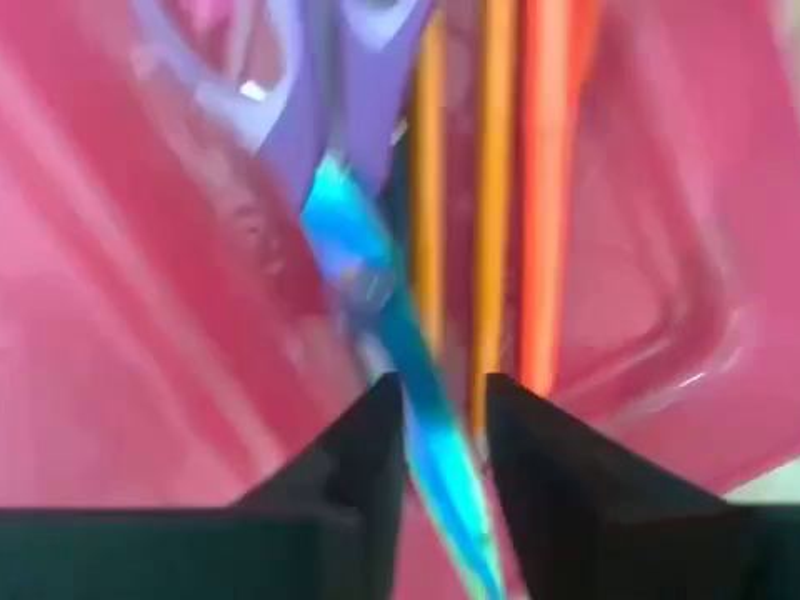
How far does the arm still need to advance before the fingertips are even with the purple-teal scissors seen at [314, 124], in cm?

1.8cm.

Within 3cm, is the end effector aimed at the purple-teal scissors seen at [314, 124]?

No.

How far forward is the pencil seen at [495, 49], measured from the fingertips along where the gripper points, in cm?

2.8cm.

For a straight-on approach to the pencil seen at [495, 49], what lateral and vertical repositioning does the gripper need first, in cm?

1.0cm right, then 6.7cm up.

